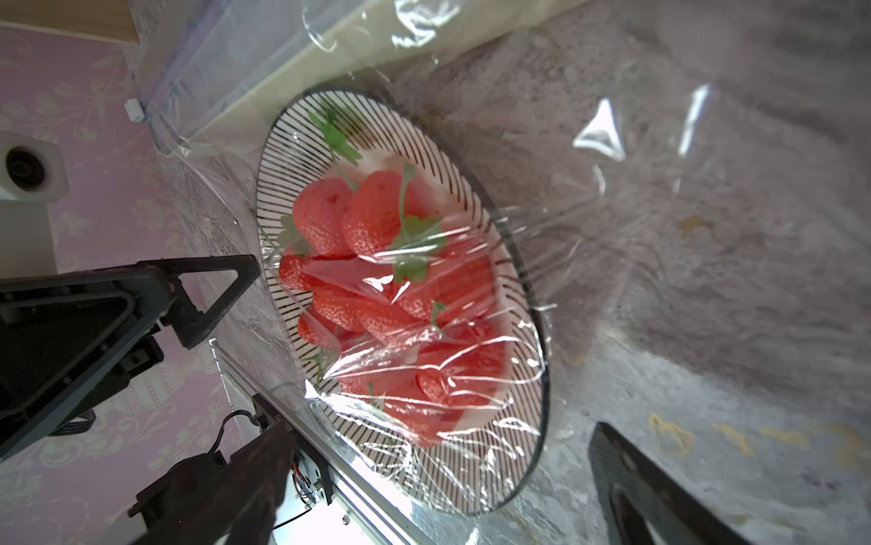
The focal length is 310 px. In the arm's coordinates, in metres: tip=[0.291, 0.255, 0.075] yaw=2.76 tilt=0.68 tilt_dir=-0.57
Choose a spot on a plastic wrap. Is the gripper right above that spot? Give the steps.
Plastic wrap: pixel (651, 137)
Spot straight below the gripper: (526, 343)
Error right in the image ≈ 0.033 m
Error up in the image ≈ 0.083 m
Image right, in the arm's axes = (cos(yaw), sin(yaw)) = (cos(2.76), sin(2.76)) = (-0.928, 0.372)
Image up, in the arm's axes = (-sin(yaw), cos(yaw)) = (-0.372, -0.928)
Move = error right × image right + error up × image up = 0.033 × (-0.928, 0.372) + 0.083 × (-0.372, -0.928) = (-0.061, -0.065) m
New position = tip + move = (0.291, 0.255) + (-0.061, -0.065) = (0.230, 0.190) m
Length of the move = √((-0.061)² + (-0.065)²) = 0.089 m
Lined up (within 0.02 m)? 0.089 ≥ 0.02, so no
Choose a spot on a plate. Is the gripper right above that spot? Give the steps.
Plate: pixel (464, 475)
Spot straight below the gripper: (526, 343)
Error right in the image ≈ -0.010 m
Error up in the image ≈ -0.055 m
Image right, in the arm's axes = (cos(yaw), sin(yaw)) = (cos(2.76), sin(2.76)) = (-0.928, 0.372)
Image up, in the arm's axes = (-sin(yaw), cos(yaw)) = (-0.372, -0.928)
Move = error right × image right + error up × image up = -0.010 × (-0.928, 0.372) + (-0.055) × (-0.372, -0.928) = (0.030, 0.047) m
New position = tip + move = (0.291, 0.255) + (0.030, 0.047) = (0.321, 0.302) m
Length of the move = √(0.030² + 0.047²) = 0.056 m
Lined up (within 0.02 m)? 0.056 ≥ 0.02, so no
